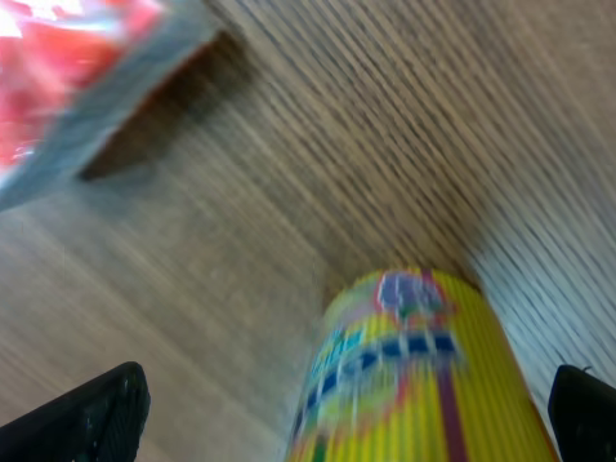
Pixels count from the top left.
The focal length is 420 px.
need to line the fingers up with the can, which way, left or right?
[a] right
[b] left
a
